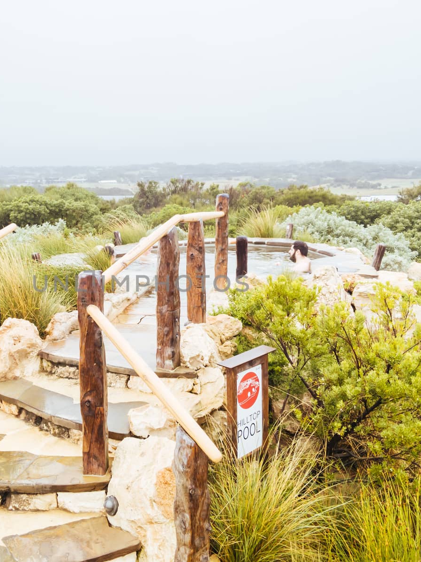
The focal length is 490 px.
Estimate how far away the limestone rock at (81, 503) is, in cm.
306.1
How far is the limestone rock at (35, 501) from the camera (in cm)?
311.3
